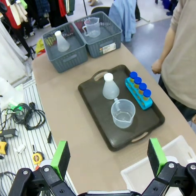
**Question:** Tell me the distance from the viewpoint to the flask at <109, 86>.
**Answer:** Roughly 66.0 centimetres

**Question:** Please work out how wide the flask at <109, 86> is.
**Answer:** Roughly 6.3 centimetres

